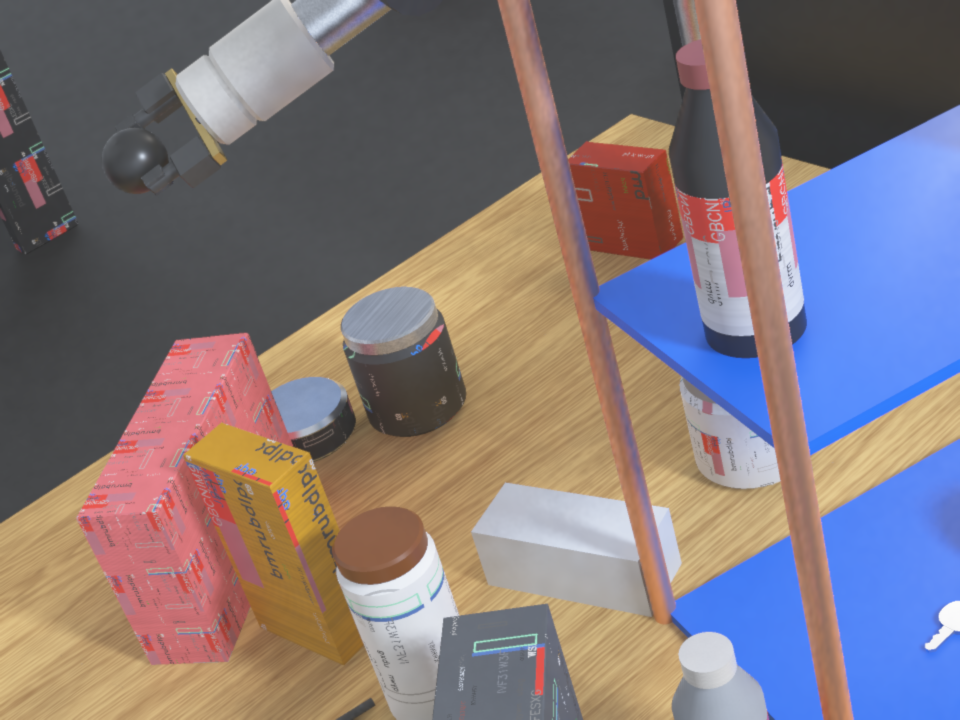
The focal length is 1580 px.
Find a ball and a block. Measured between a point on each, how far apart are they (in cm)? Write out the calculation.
Ball: pixel (132, 158), depth: about 101.1 cm
Block: pixel (568, 547), depth: about 108.5 cm
Offset across the image: about 38.2 cm
Depth offset = 108.5 - 101.1 = 7.4 cm
Total distance = sqrt(offset across the image^2 + depth offset^2) = sqrt(38.2^2 + 7.4^2) = 38.9 cm
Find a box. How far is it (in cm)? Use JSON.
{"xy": [626, 199], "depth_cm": 142.8}
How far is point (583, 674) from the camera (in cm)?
105.8
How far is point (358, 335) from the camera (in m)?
1.281
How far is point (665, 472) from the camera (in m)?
1.206
